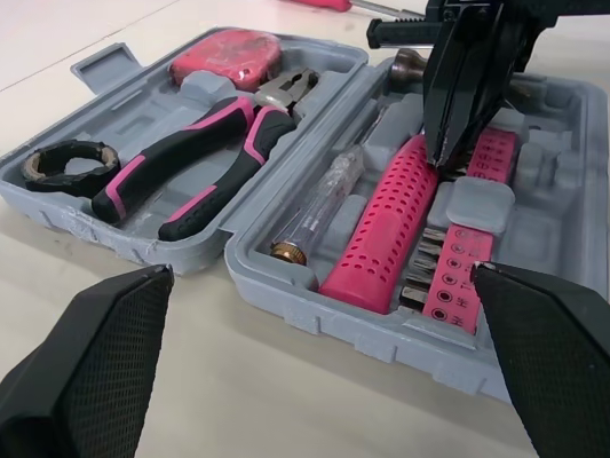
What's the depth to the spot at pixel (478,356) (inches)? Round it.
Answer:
5 inches
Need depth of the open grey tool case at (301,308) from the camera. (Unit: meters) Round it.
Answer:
0.14 meters
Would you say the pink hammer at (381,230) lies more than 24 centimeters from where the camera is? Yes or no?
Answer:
no
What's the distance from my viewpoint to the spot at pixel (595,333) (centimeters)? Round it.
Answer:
6 centimeters
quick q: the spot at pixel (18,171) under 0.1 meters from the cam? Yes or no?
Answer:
no
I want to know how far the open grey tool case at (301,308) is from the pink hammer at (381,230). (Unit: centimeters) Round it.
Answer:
4 centimeters
